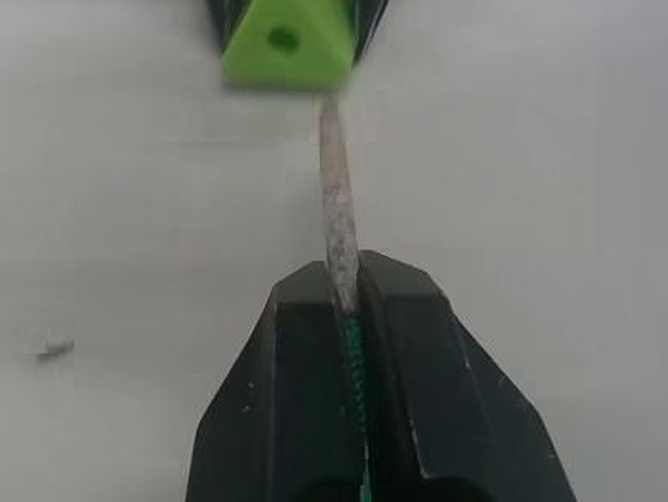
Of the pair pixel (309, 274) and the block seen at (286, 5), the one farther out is the block seen at (286, 5).
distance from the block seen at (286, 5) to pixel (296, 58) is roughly 13 mm
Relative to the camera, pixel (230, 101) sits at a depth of 158 mm.
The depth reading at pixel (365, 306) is 82 mm.
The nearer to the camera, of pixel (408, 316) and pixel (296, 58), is pixel (408, 316).
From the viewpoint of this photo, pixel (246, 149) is 150 mm away.
